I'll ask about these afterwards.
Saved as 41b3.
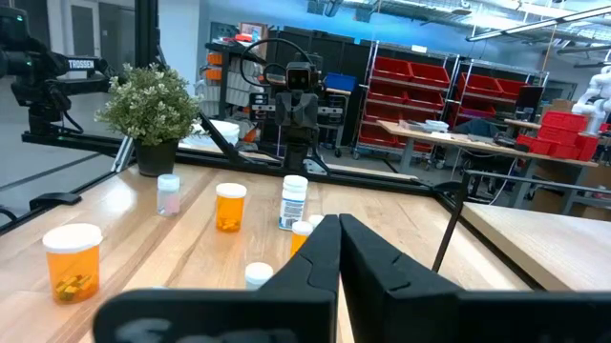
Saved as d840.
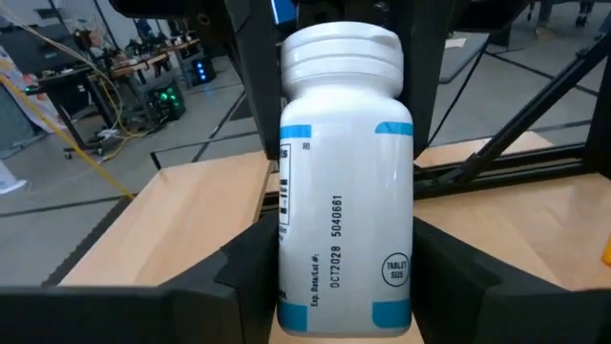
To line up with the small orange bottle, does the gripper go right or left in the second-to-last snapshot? Left.
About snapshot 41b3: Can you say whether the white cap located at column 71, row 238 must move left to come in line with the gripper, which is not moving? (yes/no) No.
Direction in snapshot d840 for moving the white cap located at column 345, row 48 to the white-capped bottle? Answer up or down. Down.
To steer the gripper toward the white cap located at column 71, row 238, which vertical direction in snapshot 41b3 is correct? Down.
